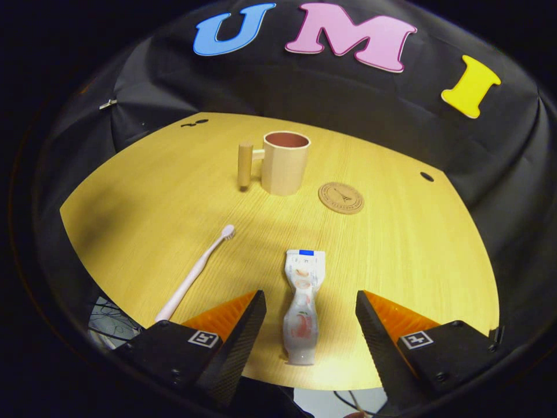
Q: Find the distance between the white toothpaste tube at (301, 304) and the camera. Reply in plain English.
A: The range from the camera to the white toothpaste tube at (301, 304) is 16.2 cm.
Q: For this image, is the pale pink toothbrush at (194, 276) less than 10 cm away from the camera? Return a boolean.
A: False
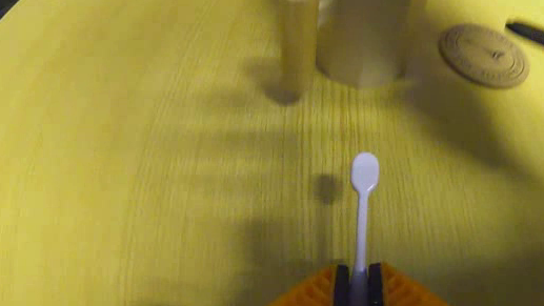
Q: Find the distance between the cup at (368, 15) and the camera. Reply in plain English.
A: The range from the camera to the cup at (368, 15) is 18.8 cm.
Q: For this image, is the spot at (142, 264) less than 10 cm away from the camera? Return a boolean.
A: False
